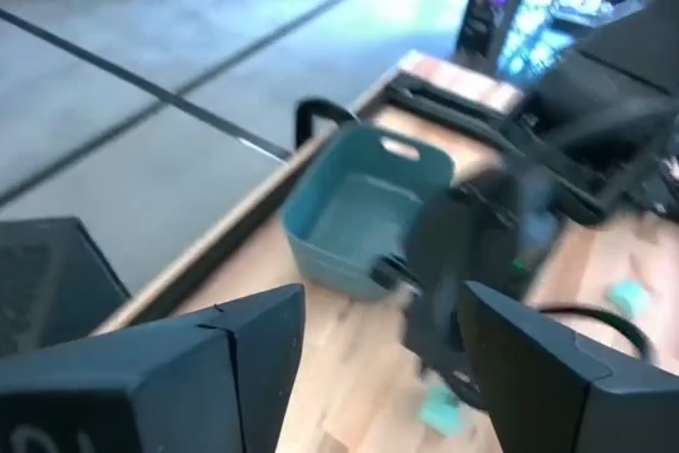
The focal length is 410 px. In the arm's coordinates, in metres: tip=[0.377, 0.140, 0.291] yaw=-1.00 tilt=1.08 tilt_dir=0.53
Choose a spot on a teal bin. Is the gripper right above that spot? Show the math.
Teal bin: pixel (365, 214)
Going straight down, the gripper lands: below the picture
Error right in the picture ≈ 0.039 m
Error up in the picture ≈ 0.304 m
Picture right, in the arm's axes = (cos(yaw), sin(yaw)) = (cos(-1.00), sin(-1.00)) = (0.540, -0.841)
Picture up, in the arm's axes = (-sin(yaw), cos(yaw)) = (0.841, 0.540)
Move = error right × picture right + error up × picture up = 0.039 × (0.540, -0.841) + 0.304 × (0.841, 0.540) = (0.277, 0.131) m
Target = tip + move = (0.377, 0.140) + (0.277, 0.131) = (0.654, 0.271) m
Distance to move = √(0.277² + 0.131²) = 0.306 m
Lined up (within 0.02 m)? 0.306 ≥ 0.02, so no
